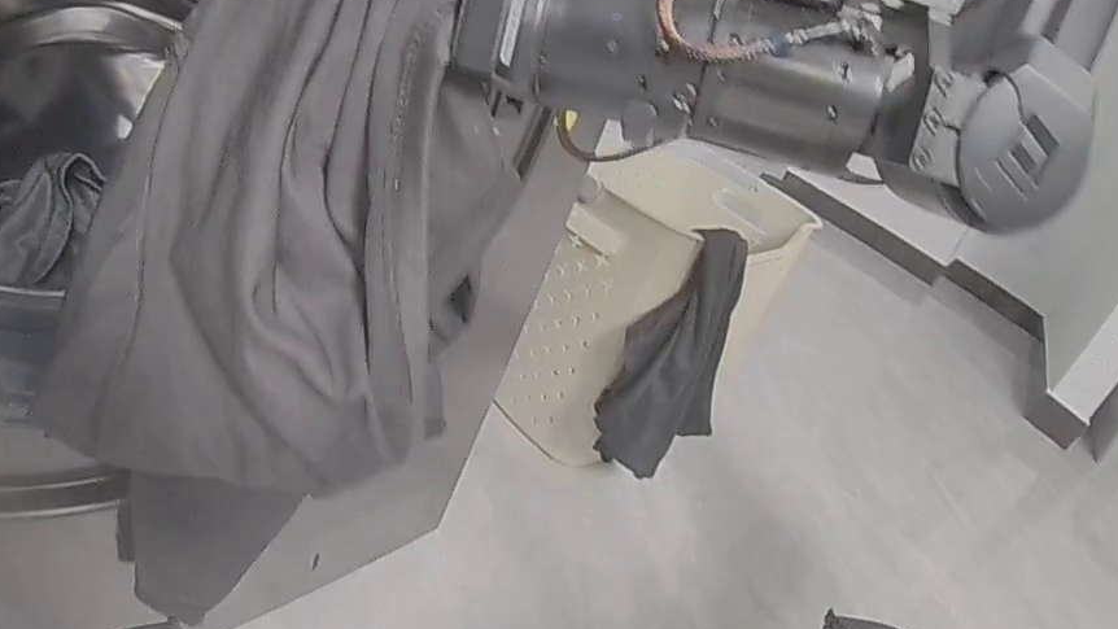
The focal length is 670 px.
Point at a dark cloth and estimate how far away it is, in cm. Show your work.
Location: (671, 362)
Opposite edges: (629, 472), (732, 230)
Apparent size = √((732 − 629)² + (472 − 230)²) = 263 px
Actual size ≈ 28.1 cm
Depth = focal length × actual size / apparent size = 670 × 28.1 / 263 = 71.6 cm
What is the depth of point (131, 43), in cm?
47.6
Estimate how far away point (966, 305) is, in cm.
212.8
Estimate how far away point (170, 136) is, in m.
0.239
